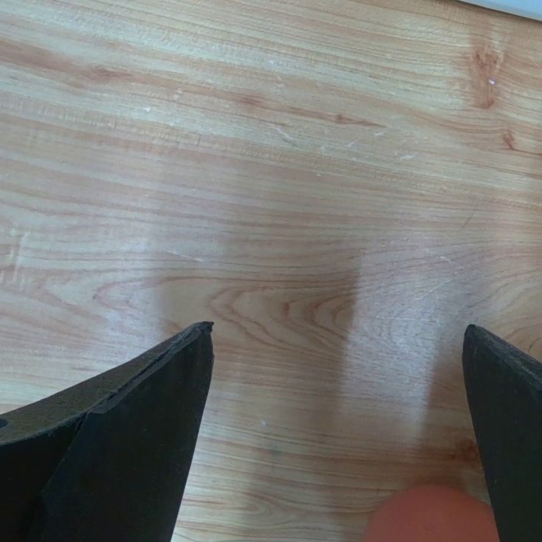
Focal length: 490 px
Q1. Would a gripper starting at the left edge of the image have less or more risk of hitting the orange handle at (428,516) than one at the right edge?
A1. less

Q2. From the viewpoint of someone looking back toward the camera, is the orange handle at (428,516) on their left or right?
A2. left

